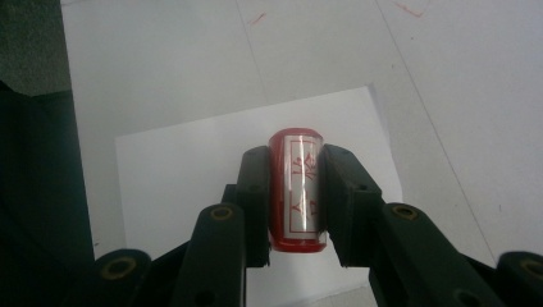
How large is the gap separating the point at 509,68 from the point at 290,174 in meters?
0.183

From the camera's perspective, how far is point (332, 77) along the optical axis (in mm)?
170

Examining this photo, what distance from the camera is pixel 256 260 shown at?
0.252 feet

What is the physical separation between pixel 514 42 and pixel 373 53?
9.8 cm

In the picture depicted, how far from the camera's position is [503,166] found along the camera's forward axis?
0.529 ft

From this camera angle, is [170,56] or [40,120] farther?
[40,120]

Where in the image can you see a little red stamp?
(295, 192)

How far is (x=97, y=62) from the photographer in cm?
16.3

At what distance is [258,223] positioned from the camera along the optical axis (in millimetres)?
76

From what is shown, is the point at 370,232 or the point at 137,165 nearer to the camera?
the point at 370,232

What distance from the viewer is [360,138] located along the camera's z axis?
6.32 inches

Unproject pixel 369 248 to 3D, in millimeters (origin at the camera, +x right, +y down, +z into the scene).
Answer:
(27, 26, 75)

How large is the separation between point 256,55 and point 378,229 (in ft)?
0.436

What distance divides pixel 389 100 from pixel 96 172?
6.75 inches

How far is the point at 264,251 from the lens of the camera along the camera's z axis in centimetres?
7.7

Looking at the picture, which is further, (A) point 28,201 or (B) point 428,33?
(A) point 28,201

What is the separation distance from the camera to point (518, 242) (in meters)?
0.151

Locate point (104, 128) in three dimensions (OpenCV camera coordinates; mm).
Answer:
(-92, -14, 153)
